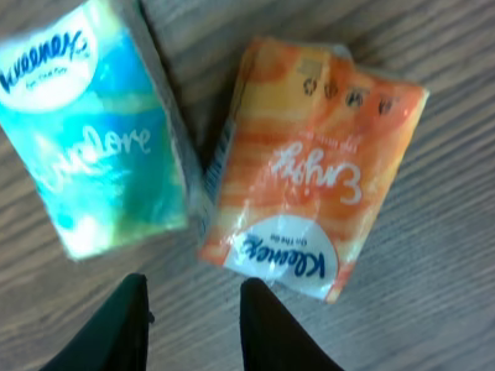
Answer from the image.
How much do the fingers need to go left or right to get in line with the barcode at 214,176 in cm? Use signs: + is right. 0.5
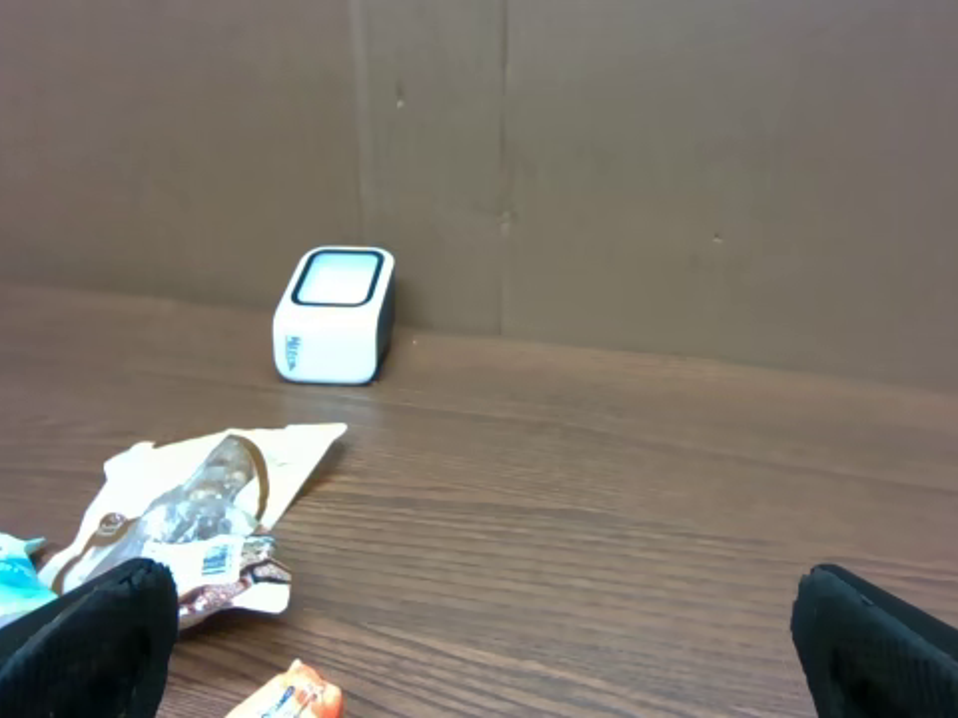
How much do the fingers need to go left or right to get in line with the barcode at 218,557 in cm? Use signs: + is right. -13.2
